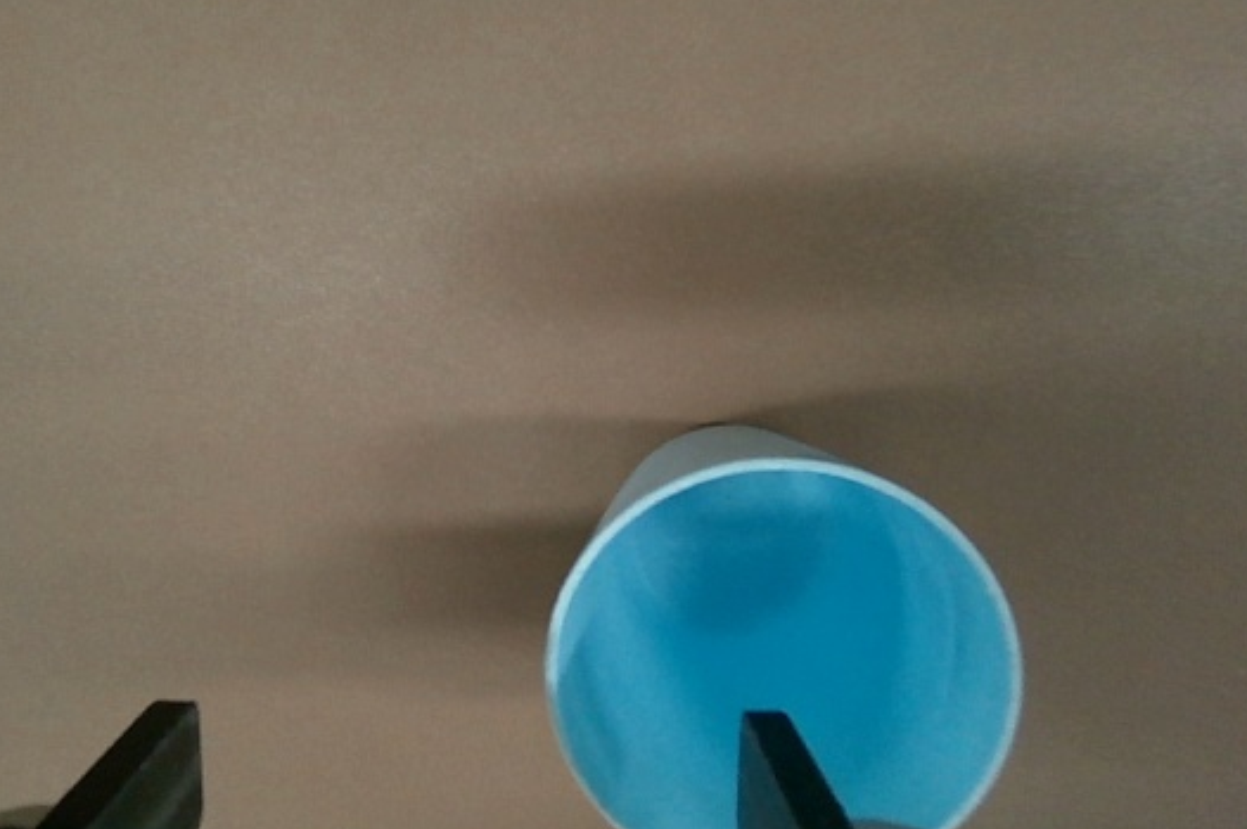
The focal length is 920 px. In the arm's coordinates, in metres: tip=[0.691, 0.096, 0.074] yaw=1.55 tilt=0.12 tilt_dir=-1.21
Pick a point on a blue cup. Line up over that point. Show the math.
Blue cup: pixel (755, 574)
Going straight down, the gripper lands at: (523, 602)
Offset right in the image ≈ 0.060 m
Offset up in the image ≈ 0.009 m
Image right, in the arm's axes = (cos(yaw), sin(yaw)) = (cos(1.55), sin(1.55)) = (0.021, 1.000)
Image up, in the arm's axes = (-sin(yaw), cos(yaw)) = (-1.000, 0.021)
Move = offset right × image right + offset up × image up = 0.060 × (0.021, 1.000) + 0.009 × (-1.000, 0.021) = (-0.008, 0.060) m
New position = tip + move = (0.691, 0.096) + (-0.008, 0.060) = (0.683, 0.156) m
Distance to move = √((-0.008)² + 0.060²) = 0.061 m
Lined up before moving (within 0.02 m)? 0.061 ≥ 0.02, so no
